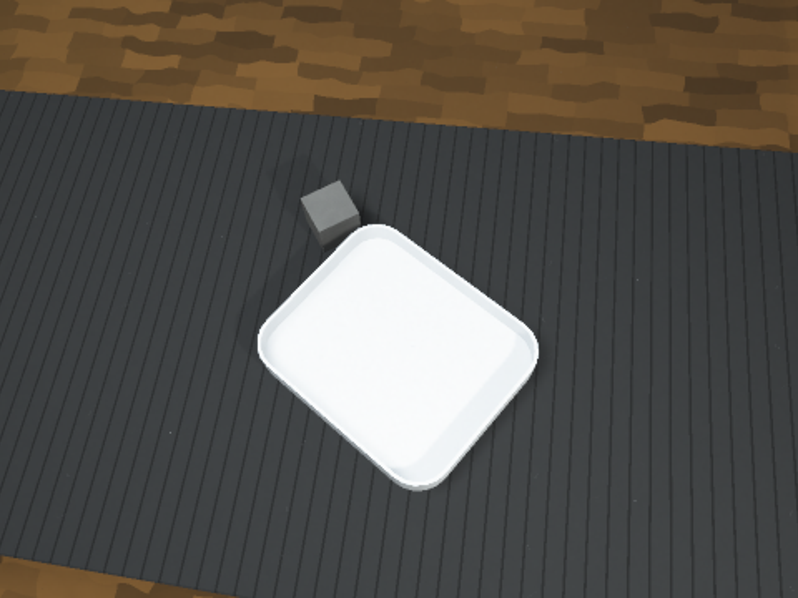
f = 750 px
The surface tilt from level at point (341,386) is 0 degrees.
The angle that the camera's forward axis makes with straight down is 24 degrees.
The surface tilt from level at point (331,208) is 0 degrees.
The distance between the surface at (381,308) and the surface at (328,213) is 4.8in.
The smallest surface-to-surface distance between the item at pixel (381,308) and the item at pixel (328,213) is 0.3in.
